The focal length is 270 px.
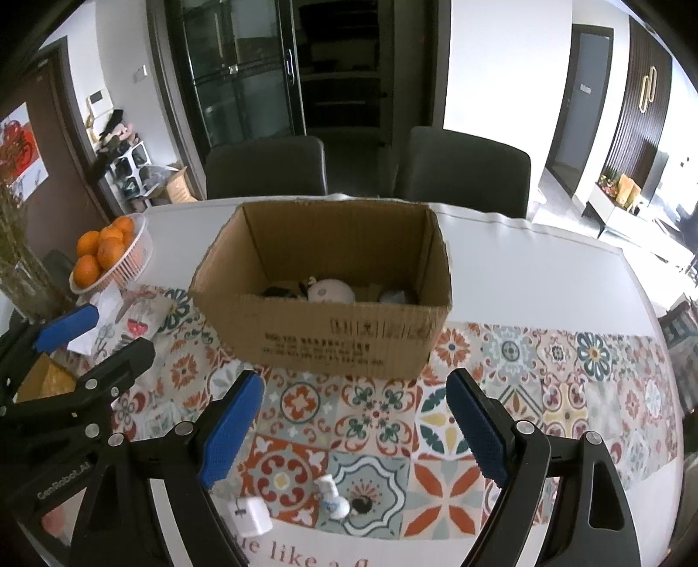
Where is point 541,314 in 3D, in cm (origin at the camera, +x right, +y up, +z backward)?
(30.8, -2.3, -36.2)

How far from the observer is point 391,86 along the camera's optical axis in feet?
3.631

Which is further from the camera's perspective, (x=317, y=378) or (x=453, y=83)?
(x=453, y=83)

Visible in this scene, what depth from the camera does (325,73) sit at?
2135 millimetres

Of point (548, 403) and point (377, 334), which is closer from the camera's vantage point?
point (377, 334)

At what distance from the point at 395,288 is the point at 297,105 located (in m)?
1.323

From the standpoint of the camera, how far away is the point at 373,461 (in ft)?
0.851

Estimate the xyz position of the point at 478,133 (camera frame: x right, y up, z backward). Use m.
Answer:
(0.616, 0.819, -1.027)

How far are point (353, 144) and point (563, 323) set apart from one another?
2.672m

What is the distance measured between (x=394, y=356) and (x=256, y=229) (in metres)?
0.235

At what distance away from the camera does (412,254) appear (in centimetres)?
33.6

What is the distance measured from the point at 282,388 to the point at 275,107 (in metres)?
1.484

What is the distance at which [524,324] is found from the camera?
35.3 centimetres

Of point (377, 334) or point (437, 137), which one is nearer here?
point (377, 334)

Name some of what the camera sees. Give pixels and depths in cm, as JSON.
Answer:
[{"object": "small white bottle", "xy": [332, 497], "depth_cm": 21.8}, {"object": "box", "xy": [332, 332], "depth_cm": 23.0}, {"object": "adapter", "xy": [250, 517], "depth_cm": 18.5}]

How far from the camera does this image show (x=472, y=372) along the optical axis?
1.037 feet

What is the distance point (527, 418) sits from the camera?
268 mm

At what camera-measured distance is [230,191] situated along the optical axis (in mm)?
635
